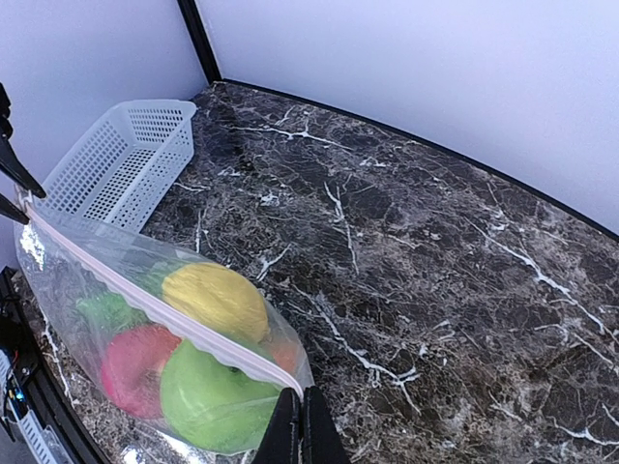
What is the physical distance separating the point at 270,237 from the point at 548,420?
0.460 metres

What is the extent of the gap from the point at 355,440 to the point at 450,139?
0.496 m

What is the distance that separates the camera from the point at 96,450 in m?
0.330

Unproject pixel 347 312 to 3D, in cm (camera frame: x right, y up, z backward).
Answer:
(5.9, -10.0, -40.5)

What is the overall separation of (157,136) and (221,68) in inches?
11.61

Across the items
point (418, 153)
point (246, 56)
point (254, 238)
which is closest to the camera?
point (254, 238)

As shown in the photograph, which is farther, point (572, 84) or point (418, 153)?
point (418, 153)

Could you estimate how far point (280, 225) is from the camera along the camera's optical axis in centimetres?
49.5

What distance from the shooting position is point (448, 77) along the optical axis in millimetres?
449

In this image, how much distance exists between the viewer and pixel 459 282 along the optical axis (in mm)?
401

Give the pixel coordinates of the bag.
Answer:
(215, 353)

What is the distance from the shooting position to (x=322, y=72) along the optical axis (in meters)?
0.607

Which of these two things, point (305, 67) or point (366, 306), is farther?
point (305, 67)

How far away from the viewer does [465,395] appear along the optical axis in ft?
1.056

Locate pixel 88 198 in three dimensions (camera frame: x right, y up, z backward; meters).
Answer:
(-0.443, 0.072, -0.592)

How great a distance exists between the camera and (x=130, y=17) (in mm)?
561

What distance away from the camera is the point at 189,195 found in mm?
561

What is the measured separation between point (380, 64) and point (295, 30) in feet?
0.610
